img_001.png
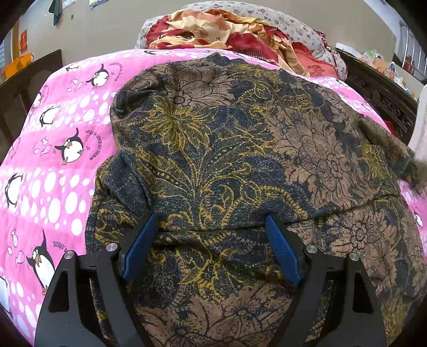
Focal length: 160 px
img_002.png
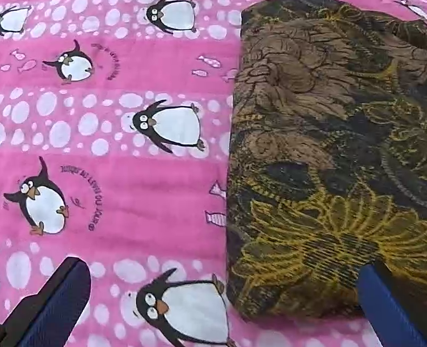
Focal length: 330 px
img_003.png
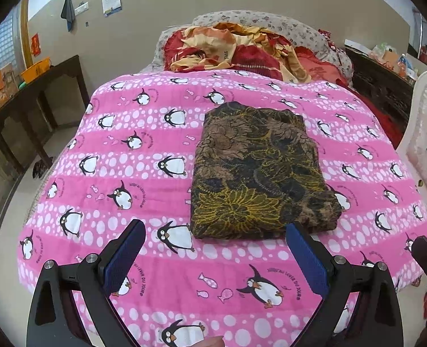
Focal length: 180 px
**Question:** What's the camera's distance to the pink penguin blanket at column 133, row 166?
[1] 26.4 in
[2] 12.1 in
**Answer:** [2]

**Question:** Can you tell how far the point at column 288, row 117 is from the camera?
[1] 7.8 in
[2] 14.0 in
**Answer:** [2]

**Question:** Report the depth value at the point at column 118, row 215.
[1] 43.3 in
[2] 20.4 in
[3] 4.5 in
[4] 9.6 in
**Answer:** [4]

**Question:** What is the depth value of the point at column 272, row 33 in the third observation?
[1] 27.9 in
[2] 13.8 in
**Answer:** [1]

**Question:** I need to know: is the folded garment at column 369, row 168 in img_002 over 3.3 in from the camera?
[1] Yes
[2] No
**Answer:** [1]

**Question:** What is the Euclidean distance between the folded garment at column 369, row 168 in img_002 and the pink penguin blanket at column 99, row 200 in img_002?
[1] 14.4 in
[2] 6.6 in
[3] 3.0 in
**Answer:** [2]

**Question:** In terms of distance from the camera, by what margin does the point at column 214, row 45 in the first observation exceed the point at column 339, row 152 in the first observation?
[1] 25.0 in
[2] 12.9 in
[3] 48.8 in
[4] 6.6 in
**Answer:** [4]

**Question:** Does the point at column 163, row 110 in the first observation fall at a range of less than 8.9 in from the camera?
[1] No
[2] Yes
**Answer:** [2]

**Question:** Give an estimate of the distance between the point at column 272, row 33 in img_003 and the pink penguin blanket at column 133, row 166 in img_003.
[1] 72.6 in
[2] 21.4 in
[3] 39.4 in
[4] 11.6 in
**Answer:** [3]

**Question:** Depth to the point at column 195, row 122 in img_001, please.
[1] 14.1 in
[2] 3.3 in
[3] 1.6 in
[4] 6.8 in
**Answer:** [4]

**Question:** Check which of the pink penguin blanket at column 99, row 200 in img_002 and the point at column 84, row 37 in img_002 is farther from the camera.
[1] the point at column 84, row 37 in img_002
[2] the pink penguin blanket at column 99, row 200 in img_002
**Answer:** [1]

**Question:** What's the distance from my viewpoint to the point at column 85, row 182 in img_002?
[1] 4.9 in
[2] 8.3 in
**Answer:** [2]

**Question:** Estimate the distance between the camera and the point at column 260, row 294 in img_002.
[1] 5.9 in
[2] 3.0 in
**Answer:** [1]

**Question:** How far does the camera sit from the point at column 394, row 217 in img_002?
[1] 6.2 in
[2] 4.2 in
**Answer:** [1]

